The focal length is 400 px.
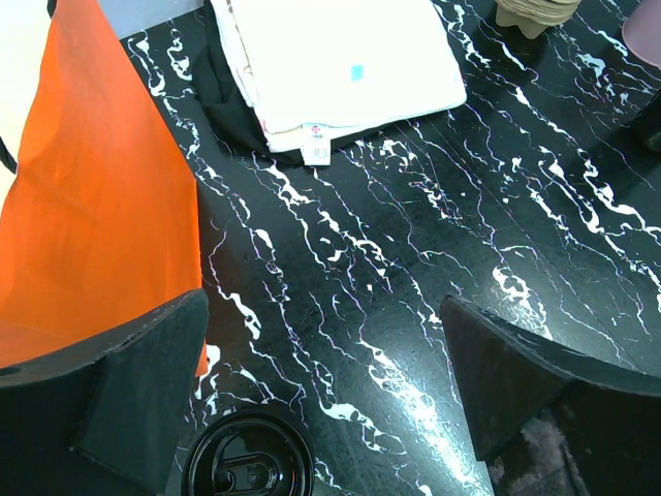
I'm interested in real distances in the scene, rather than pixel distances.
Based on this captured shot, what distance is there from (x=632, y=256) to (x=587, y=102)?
20.9cm

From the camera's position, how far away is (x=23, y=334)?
0.471 feet

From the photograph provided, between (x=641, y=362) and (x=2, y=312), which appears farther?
(x=641, y=362)

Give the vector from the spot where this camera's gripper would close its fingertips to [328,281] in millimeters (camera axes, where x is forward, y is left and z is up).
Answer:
(264, 1, -11)

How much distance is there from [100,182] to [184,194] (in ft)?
0.604

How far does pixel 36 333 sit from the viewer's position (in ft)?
0.486

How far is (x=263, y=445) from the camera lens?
28.9cm

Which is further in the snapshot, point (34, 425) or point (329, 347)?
point (329, 347)

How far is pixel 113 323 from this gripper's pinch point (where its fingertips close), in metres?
0.125

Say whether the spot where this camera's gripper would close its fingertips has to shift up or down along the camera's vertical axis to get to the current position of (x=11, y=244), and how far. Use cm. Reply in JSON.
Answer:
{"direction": "up", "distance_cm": 2.2}

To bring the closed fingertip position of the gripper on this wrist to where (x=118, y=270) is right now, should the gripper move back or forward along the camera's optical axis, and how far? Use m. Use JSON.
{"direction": "forward", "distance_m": 0.068}

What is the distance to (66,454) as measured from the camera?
2.72 inches

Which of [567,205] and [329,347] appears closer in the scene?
[329,347]

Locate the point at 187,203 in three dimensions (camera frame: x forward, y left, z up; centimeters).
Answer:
(39.7, 14.3, 4.8)

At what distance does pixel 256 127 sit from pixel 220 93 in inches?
2.59

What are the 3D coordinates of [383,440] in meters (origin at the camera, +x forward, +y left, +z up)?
(0.363, -0.047, -0.171)

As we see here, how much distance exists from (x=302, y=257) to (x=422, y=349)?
0.499 ft

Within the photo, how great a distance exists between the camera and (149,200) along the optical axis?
0.277 meters

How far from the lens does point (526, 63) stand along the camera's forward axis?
52.8 centimetres

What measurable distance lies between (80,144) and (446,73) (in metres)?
0.421

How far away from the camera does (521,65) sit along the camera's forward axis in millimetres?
527

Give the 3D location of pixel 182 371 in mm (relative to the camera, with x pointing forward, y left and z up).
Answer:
(122, 46, -37)

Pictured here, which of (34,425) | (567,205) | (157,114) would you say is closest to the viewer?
(34,425)

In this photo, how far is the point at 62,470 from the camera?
7.0 cm

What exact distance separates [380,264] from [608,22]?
19.60 inches

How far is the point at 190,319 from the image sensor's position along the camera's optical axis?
0.423ft

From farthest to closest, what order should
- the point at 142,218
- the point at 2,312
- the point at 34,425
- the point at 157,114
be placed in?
the point at 157,114
the point at 142,218
the point at 2,312
the point at 34,425
